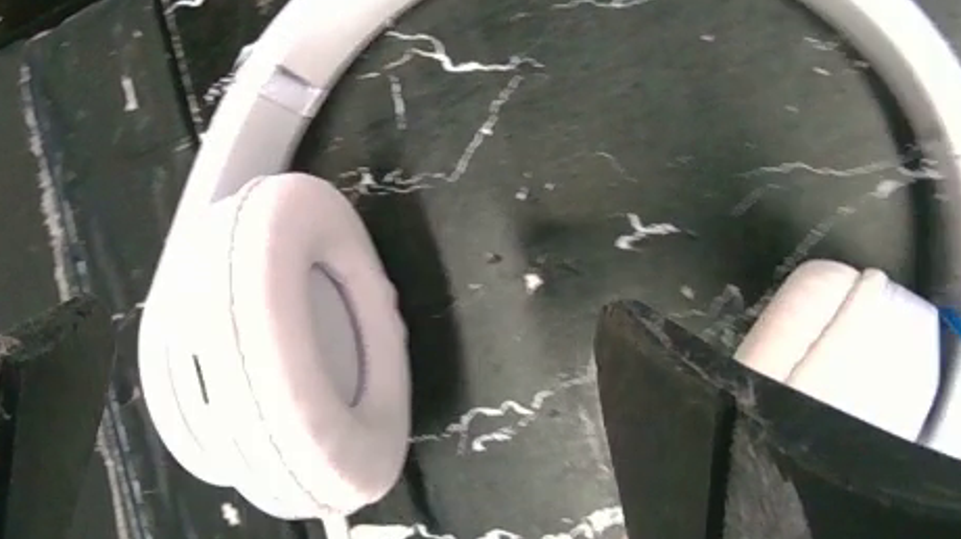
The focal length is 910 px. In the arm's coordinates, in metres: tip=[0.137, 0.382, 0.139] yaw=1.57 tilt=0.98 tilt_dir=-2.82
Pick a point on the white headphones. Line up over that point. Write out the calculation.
White headphones: pixel (274, 331)
Going straight down, the gripper lands at: (544, 282)
Gap right in the image ~ -0.047 m
Gap up in the image ~ -0.009 m
Image right, in the arm's axes = (cos(yaw), sin(yaw)) = (cos(1.57), sin(1.57)) = (0.001, 1.000)
Image up, in the arm's axes = (-sin(yaw), cos(yaw)) = (-1.000, 0.001)
Move = gap right * image right + gap up * image up = -0.047 * (0.001, 1.000) + (-0.009) * (-1.000, 0.001) = (0.009, -0.047) m
Target = tip + move = (0.137, 0.382) + (0.009, -0.047) = (0.146, 0.335) m
Length of the move = sqrt(0.009**2 + (-0.047)**2) = 0.048 m
Lined up already (within 0.02 m)? 0.048 >= 0.02, so no
